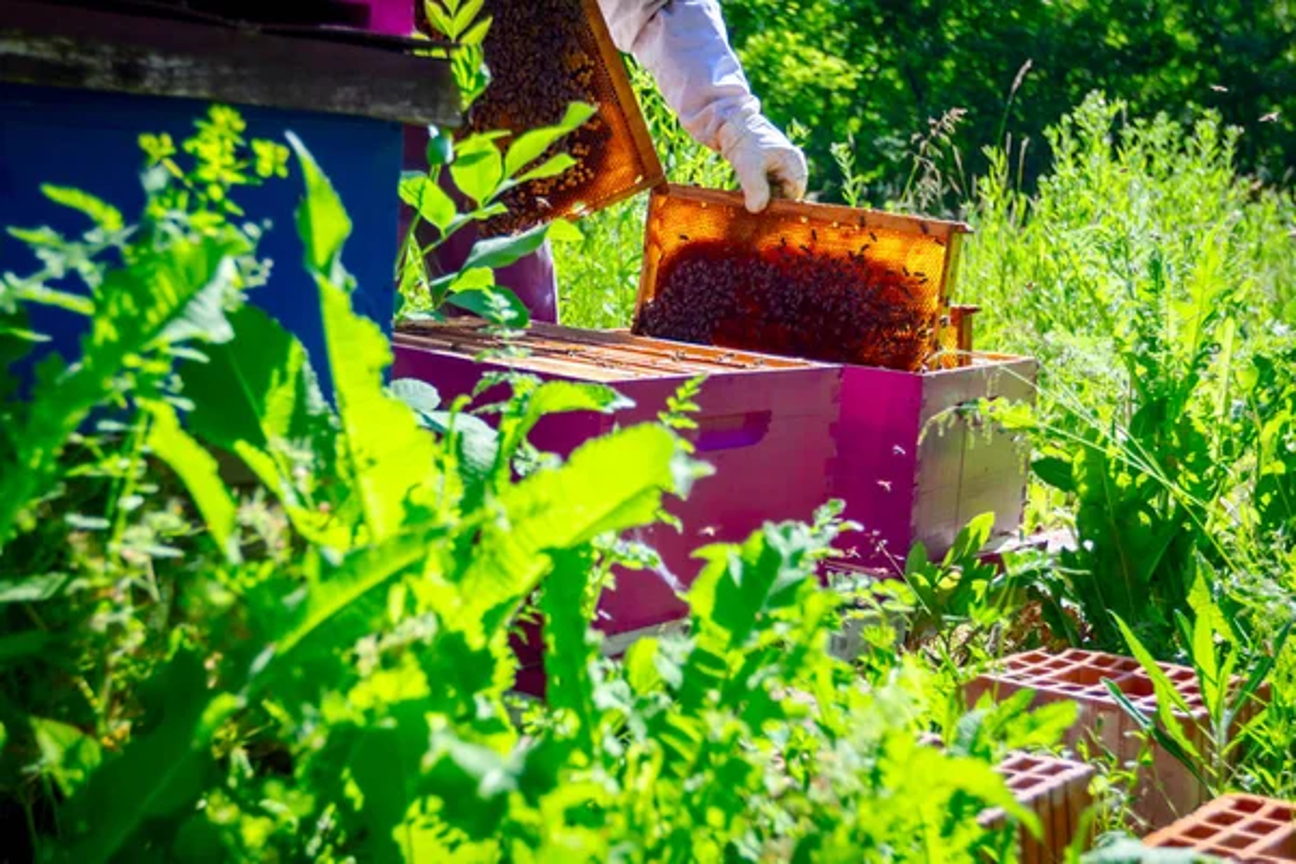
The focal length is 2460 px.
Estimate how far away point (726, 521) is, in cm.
266.4
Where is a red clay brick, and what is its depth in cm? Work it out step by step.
Pixel: (1111, 718)
Endpoints: (1014, 655), (1206, 791)
Apparent size = √((1206 − 1014)² + (791 − 655)²) = 235 px
Actual size ≈ 24.1 cm
Depth = focal length × actual size / apparent size = 2460 × 24.1 / 235 = 252.3 cm
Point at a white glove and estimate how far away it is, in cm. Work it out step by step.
Pixel: (763, 160)
Endpoints: (731, 119), (791, 197)
Apparent size = √((791 − 731)² + (197 − 119)²) = 98 px
Actual size ≈ 13.5 cm
Depth = focal length × actual size / apparent size = 2460 × 13.5 / 98 = 338.9 cm
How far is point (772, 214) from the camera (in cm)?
343.2
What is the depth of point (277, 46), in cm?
200.6
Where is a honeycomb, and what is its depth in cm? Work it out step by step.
Pixel: (798, 281)
Endpoints: (646, 260), (945, 299)
Apparent size = √((945 − 646)² + (299 − 260)²) = 302 px
Actual size ≈ 41.2 cm
Depth = focal length × actual size / apparent size = 2460 × 41.2 / 302 = 335.6 cm
